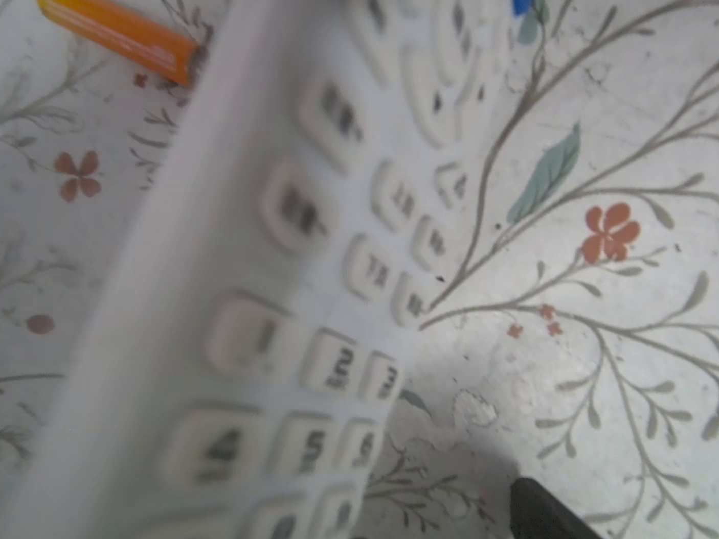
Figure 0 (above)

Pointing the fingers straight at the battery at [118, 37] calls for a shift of 5.7 centimetres left and 10.5 centimetres up.
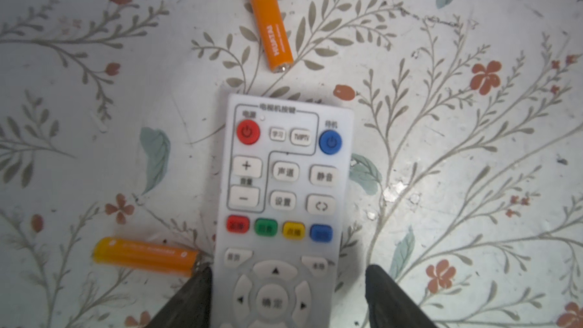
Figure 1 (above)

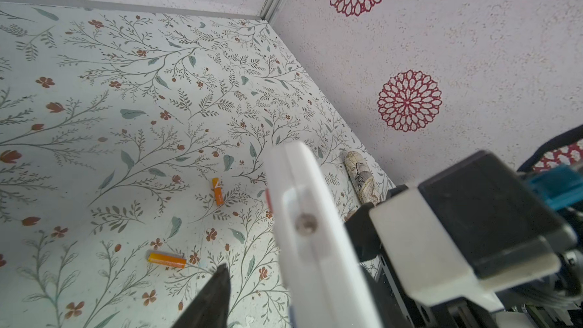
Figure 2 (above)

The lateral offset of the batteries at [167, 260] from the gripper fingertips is 15.1 centimetres left.
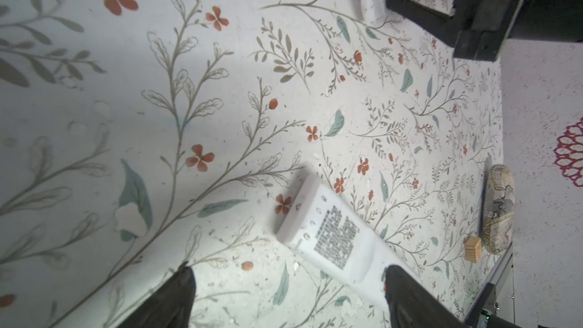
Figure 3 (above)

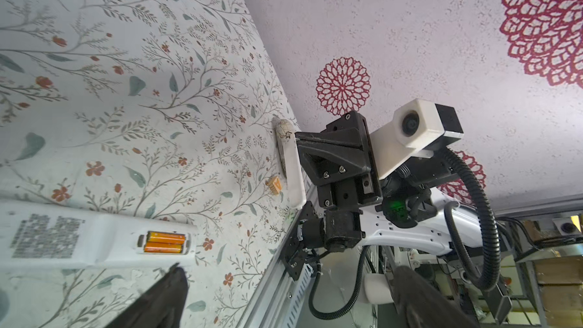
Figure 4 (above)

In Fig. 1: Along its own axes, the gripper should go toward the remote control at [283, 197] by 0.3 centimetres left and 3.8 centimetres up.
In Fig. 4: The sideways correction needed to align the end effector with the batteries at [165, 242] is 15.2 centimetres left.
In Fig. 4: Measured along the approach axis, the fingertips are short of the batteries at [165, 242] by 13.2 centimetres.
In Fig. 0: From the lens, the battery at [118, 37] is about 8.6 centimetres away.
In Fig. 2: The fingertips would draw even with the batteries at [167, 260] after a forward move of 12.5 centimetres.
